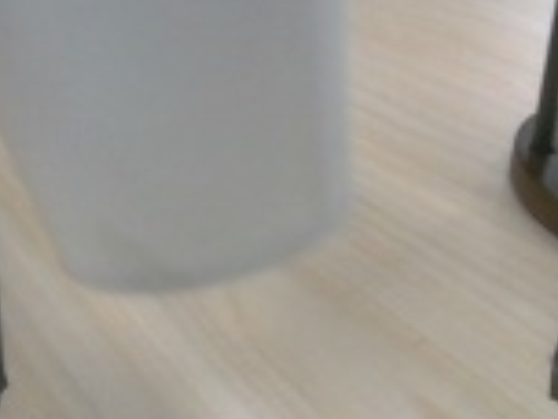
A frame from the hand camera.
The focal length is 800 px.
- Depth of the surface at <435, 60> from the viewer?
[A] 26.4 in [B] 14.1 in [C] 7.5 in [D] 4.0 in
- [B]
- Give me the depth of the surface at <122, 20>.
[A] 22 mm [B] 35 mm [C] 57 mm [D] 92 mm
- [D]
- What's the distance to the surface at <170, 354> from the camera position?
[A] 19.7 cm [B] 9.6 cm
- [A]
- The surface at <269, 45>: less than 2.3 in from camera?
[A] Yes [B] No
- [B]
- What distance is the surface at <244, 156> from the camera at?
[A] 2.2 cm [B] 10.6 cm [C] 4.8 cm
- [B]
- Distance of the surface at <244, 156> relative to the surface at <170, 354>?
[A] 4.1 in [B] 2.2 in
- [A]
